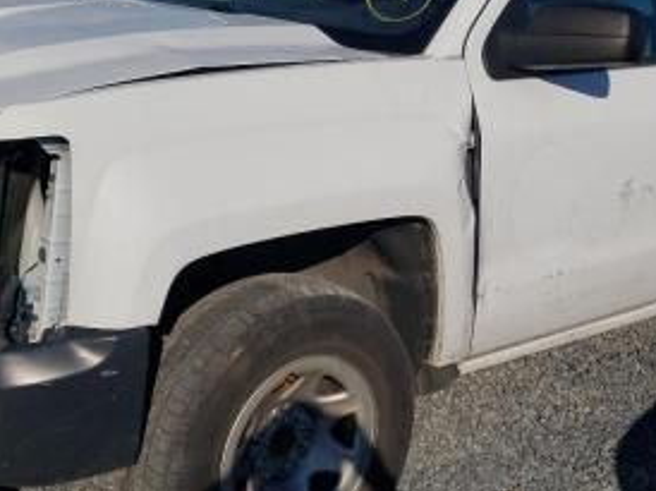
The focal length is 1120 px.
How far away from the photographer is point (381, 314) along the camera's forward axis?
10.1ft

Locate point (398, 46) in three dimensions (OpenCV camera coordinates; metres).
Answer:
(0.21, -0.58, 3.23)

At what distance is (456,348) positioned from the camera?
3.35m

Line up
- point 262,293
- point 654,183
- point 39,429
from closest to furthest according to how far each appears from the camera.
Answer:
point 39,429 → point 262,293 → point 654,183

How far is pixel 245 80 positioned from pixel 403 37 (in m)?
0.71

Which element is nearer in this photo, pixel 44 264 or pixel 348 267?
pixel 44 264

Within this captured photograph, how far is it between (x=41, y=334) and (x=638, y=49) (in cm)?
194

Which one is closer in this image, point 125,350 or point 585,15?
point 125,350

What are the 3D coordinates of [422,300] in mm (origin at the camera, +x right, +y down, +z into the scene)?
(276, 159, 3262)

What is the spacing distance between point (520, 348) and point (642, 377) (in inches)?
58.5

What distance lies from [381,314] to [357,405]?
267 mm

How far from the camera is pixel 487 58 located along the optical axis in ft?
10.7

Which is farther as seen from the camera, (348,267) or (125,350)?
(348,267)

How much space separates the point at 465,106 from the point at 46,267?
127 centimetres

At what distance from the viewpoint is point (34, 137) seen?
7.84ft

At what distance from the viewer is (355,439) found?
318 cm

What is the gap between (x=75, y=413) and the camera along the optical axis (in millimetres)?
2481

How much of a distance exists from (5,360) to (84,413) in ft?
0.68

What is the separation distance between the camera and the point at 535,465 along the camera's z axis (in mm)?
3996

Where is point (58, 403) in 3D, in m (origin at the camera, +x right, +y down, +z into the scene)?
(-0.57, 0.34, 2.45)

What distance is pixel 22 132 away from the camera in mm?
2384

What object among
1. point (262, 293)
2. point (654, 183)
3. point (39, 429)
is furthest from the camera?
point (654, 183)

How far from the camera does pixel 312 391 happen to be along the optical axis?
3.06 meters
